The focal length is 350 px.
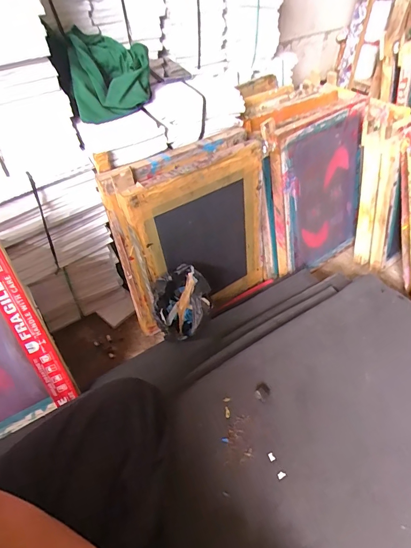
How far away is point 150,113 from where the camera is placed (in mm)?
760

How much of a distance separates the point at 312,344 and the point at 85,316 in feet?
2.094

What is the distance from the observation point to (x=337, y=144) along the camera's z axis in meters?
0.965

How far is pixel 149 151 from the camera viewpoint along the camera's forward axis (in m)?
0.756

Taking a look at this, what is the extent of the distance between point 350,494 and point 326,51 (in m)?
1.685

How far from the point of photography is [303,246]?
1058 millimetres

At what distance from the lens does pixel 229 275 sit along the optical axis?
39.24 inches

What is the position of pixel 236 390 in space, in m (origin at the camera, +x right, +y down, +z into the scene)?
(0.062, 0.231, 0.700)

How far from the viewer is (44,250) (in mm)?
837

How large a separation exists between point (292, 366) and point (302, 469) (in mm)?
190

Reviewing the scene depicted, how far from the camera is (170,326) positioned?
0.768m

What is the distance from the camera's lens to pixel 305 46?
1501mm

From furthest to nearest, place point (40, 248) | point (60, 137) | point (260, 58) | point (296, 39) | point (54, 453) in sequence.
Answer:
point (296, 39)
point (260, 58)
point (40, 248)
point (60, 137)
point (54, 453)

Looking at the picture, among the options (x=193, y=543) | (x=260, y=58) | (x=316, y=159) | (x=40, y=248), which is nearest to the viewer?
(x=193, y=543)

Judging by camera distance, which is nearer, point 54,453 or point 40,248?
point 54,453

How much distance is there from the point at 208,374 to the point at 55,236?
18.73 inches

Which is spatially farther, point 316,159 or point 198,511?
point 316,159

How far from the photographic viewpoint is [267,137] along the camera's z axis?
0.848m

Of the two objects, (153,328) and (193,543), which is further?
(153,328)

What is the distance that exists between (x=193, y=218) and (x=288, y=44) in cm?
107.9

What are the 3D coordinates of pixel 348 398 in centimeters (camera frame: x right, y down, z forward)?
(27.9, 24.4, 69.4)

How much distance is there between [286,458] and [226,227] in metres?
0.532

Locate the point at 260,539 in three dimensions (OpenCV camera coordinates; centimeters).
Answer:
(8.4, 40.9, 54.5)
